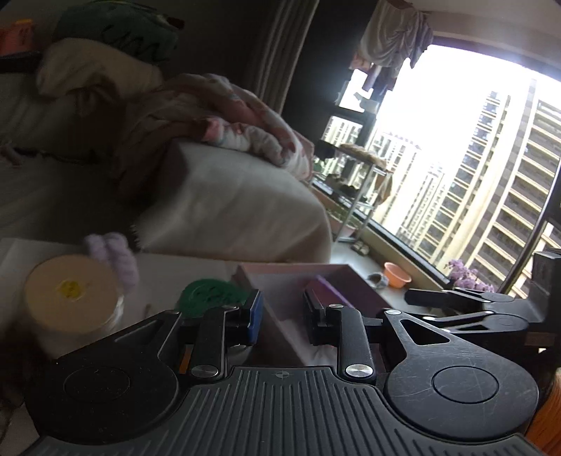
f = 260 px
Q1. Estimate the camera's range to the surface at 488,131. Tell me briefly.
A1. Maybe 167.0 cm.

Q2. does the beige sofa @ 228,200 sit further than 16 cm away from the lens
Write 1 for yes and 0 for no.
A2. 1

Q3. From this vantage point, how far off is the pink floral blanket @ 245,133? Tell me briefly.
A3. Roughly 49.3 cm.

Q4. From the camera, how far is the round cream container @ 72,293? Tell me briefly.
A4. It's roughly 11.9 cm from the lens.

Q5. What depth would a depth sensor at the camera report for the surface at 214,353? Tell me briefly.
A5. Looks like 6.8 cm.

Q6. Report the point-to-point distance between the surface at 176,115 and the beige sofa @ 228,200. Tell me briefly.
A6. About 30.7 cm.

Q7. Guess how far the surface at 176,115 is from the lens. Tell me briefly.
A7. Close to 50.2 cm.

